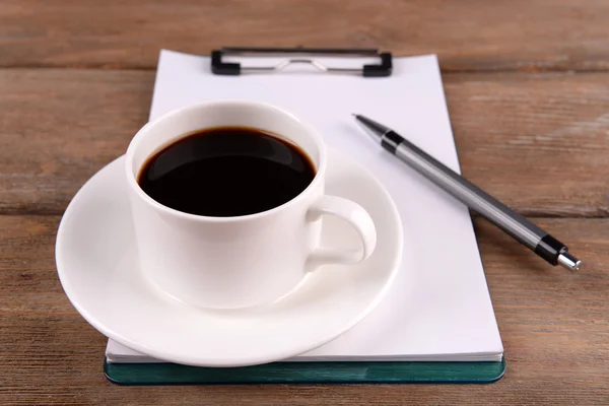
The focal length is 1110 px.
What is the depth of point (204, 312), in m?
0.433
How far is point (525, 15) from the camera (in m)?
0.677
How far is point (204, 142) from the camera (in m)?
0.468
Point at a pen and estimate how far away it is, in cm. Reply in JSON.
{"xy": [473, 197], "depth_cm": 50.0}
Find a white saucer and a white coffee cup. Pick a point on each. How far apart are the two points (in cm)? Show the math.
White saucer: at (220, 330), depth ~ 42.2 cm
White coffee cup: at (237, 239), depth ~ 41.6 cm
Difference across the image ~ 3.6 cm
Depth difference = 42.2 - 41.6 = 0.6 cm
Distance = sqrt(difference across the image**2 + depth difference**2) = sqrt(3.6**2 + 0.6**2) = 3.6 cm
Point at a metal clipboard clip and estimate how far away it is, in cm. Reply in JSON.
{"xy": [300, 59], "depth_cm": 60.0}
